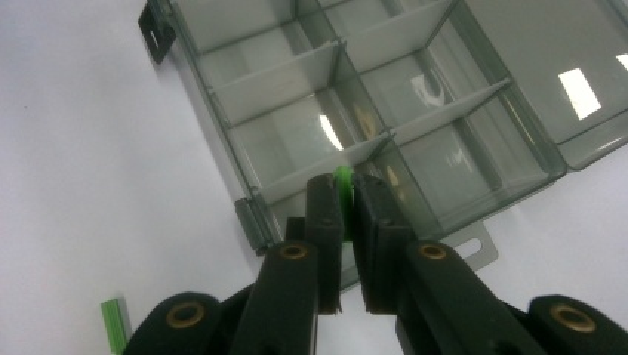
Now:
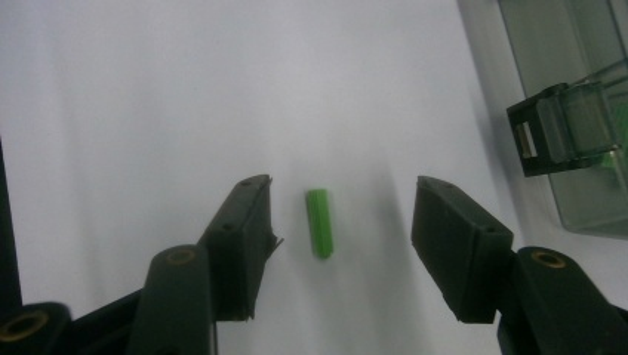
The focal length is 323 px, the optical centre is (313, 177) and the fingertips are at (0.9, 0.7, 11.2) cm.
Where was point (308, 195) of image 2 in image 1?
[103, 307]
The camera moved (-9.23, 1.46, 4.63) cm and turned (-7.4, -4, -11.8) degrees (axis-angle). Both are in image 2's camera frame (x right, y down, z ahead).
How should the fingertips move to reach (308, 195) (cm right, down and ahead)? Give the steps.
In image 1: (103, 307)
Lens distortion: small
Corrected for the turn = (103, 307) rotated by (7.4, 4, 11.8) degrees = (124, 217)
Shift in x = 124 - 308 = -184 px
Pixels from centre = 124 - 313 = -189 px
Depth = (focal length × move right - pixels from centre × move ahead) / shift = (323 × (-9.23) - (-189) × 4.63) / (-184) = (-2981.29 - (-875.07)) / (-184) = -2106.22 / (-184) = 11.4 cm
Right of the camera = (x - centre x) × depth / focal length = (308 - 313) × 11.4 / 323 = -0.2 cm
Down from the camera = (y - centre y) × depth / focal length = (195 - 177) × 11.4 / 323 = 0.6 cm
From the fingertips = (right, down, depth) - fingertips = (-0.2, 0.6, 11.4) - (0.9, 0.7, 11.2) = (-1.1, -0.1, 0.2) cm
Would the fingertips close on that exact spot? yes
